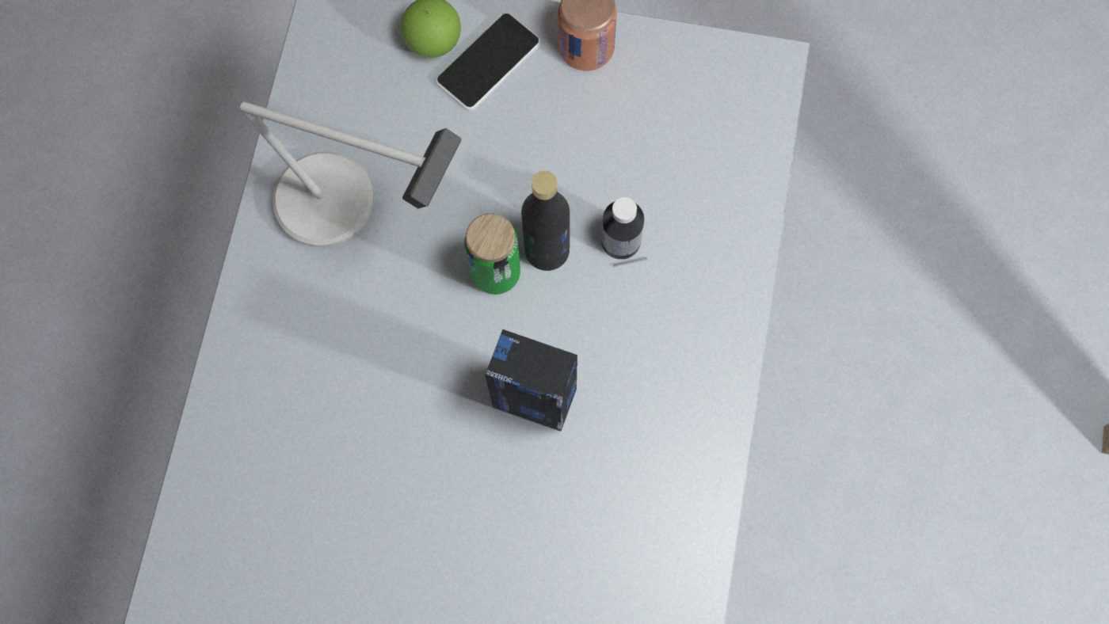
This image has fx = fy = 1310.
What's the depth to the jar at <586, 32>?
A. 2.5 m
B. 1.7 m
B. 1.7 m
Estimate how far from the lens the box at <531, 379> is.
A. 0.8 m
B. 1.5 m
B. 1.5 m
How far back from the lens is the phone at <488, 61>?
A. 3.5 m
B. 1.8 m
B. 1.8 m
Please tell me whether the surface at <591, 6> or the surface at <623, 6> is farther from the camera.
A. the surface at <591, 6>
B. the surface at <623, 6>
B. the surface at <623, 6>
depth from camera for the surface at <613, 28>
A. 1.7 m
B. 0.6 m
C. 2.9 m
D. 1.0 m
A. 1.7 m
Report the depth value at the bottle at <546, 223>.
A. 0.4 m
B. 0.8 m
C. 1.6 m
C. 1.6 m
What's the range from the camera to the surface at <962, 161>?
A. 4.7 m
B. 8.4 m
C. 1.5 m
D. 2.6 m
D. 2.6 m
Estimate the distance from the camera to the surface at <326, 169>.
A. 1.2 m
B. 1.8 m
B. 1.8 m
